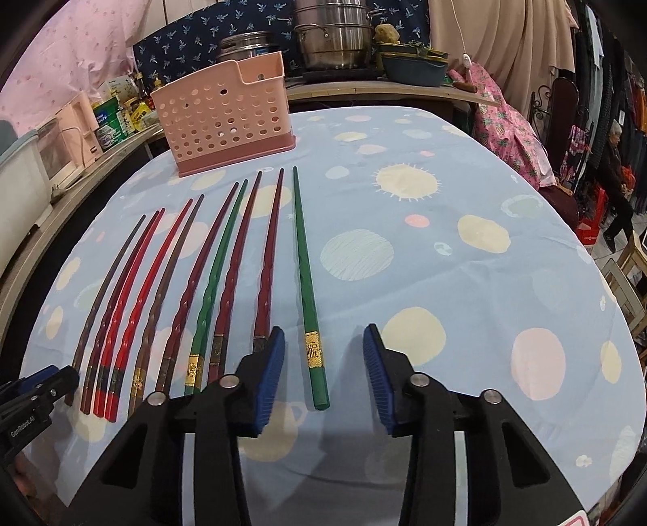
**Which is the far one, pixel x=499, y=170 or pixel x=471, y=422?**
pixel x=499, y=170

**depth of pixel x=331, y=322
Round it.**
roughly 14 centimeters

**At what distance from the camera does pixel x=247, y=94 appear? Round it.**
roughly 25 centimeters

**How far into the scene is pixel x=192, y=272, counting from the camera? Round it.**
roughly 17 centimeters

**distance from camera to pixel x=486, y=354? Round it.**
roughly 11 centimeters

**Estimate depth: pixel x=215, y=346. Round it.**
roughly 13 centimeters

